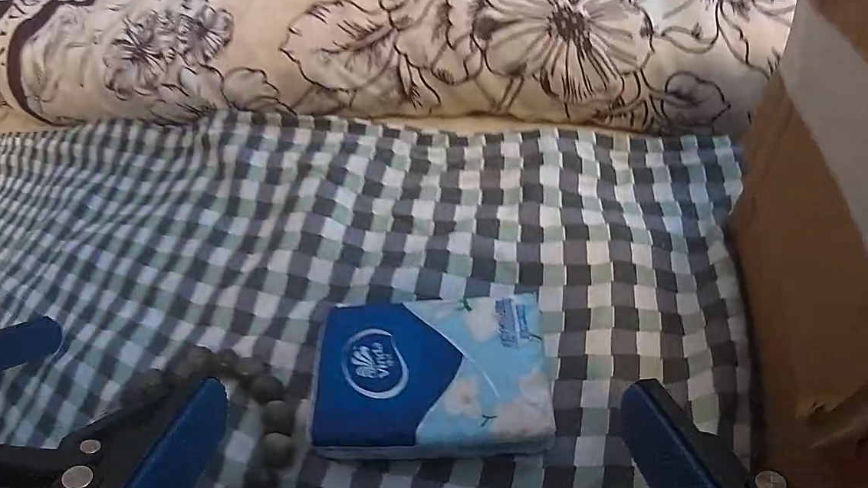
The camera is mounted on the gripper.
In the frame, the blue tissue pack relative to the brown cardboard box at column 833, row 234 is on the left.
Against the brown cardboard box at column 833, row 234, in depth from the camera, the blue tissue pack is farther.
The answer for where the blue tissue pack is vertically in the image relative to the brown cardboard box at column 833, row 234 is down.
